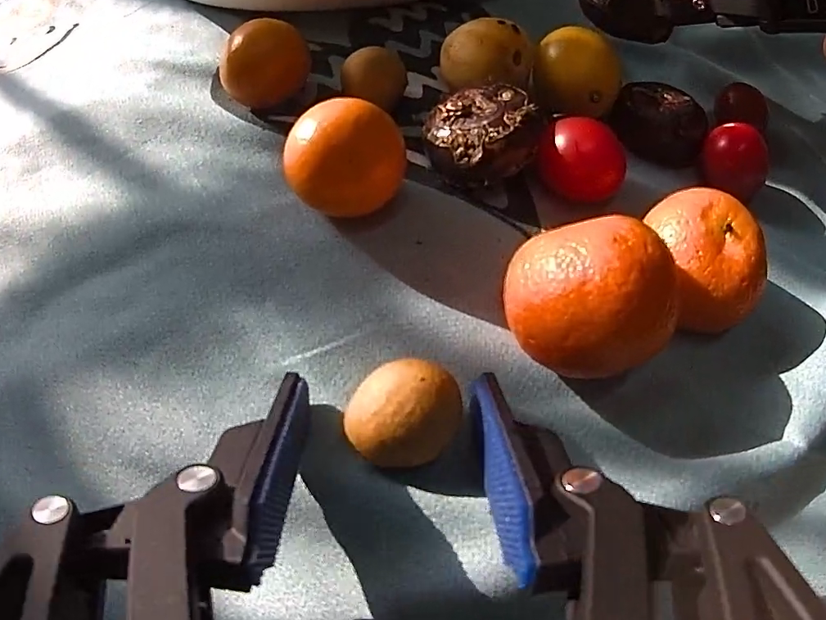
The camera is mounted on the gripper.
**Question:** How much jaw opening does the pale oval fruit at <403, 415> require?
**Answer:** 27 millimeters

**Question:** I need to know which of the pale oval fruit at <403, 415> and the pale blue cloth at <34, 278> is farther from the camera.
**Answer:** the pale blue cloth

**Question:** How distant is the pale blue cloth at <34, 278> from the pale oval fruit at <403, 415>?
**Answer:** 138 millimeters

